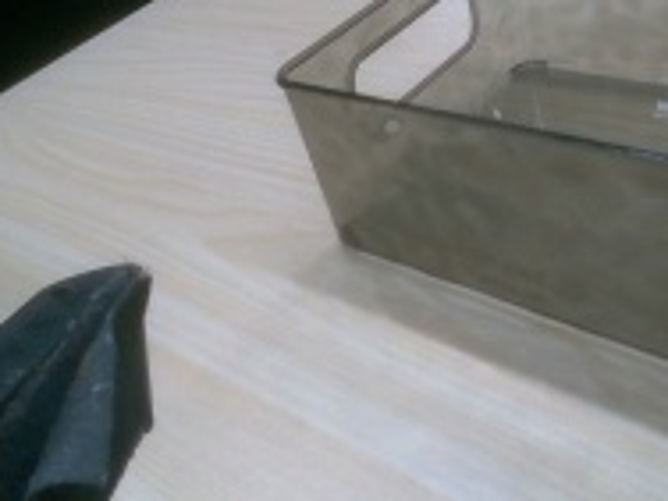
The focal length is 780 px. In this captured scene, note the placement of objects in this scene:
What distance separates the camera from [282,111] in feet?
1.366

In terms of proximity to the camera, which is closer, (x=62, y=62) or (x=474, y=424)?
(x=474, y=424)

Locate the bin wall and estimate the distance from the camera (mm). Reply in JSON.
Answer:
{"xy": [541, 207], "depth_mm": 218}

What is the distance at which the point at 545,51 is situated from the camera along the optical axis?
37.2 cm

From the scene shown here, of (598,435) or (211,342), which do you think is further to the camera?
(211,342)

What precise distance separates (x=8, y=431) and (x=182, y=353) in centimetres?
23.2

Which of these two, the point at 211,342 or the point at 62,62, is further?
the point at 62,62

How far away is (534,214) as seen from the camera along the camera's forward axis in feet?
0.732

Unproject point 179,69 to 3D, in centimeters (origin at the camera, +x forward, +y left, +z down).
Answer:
(49.6, 9.7, -11.5)

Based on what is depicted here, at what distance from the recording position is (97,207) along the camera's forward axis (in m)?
0.393

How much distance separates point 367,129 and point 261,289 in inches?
3.60

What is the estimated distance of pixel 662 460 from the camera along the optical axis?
0.208 meters

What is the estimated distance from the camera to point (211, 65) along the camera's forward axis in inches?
19.17

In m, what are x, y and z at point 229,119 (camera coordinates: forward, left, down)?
(0.428, 0.057, -0.072)

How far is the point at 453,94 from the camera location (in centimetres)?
34.9

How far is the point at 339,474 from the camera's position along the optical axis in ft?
0.770

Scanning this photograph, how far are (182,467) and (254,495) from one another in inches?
1.18

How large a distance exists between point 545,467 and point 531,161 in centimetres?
8.7
